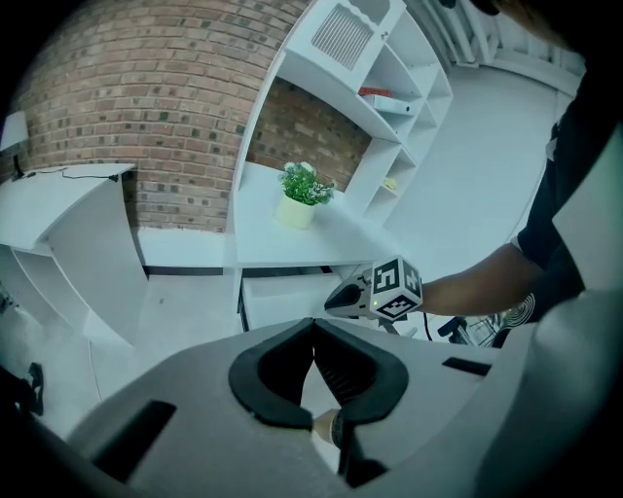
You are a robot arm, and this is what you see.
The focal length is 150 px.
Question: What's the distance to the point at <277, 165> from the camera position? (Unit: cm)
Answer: 75.6 centimetres

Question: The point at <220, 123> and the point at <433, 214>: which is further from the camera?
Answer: the point at <433, 214>

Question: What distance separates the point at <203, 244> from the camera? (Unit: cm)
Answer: 82.4 centimetres

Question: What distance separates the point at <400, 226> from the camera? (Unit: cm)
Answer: 114.5 centimetres

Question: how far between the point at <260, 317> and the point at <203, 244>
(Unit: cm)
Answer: 73.9 centimetres

